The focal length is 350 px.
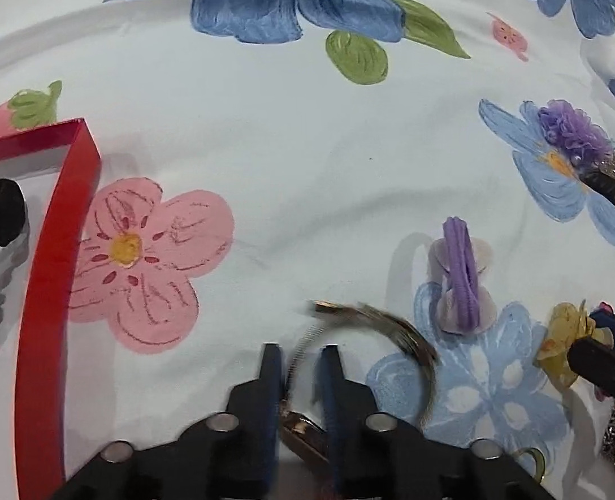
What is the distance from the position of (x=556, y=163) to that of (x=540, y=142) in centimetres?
2.2

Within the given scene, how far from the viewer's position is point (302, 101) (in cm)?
18.2

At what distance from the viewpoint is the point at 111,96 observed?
16.4cm

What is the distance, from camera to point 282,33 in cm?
21.3

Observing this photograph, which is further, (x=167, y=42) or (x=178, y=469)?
(x=167, y=42)

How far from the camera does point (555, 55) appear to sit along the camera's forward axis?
14.29 inches

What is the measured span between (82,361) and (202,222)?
0.075 metres

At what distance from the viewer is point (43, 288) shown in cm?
9.6

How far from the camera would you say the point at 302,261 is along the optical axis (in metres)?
0.140

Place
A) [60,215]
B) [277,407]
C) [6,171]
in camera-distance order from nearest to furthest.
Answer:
1. [277,407]
2. [60,215]
3. [6,171]

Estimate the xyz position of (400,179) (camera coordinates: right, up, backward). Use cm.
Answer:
(4.6, 3.5, -16.8)

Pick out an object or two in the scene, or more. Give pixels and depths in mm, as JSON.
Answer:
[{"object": "metal watch", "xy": [398, 329], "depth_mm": 134}, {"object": "red tray", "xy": [50, 246], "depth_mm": 103}]

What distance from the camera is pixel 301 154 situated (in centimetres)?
16.4

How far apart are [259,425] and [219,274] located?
0.066m

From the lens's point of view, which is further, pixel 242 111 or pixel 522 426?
pixel 242 111

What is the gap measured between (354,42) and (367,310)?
0.661ft

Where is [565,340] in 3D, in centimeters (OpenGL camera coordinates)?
(12.9, -4.3, -13.5)

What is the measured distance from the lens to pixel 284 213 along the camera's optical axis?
14.8 cm
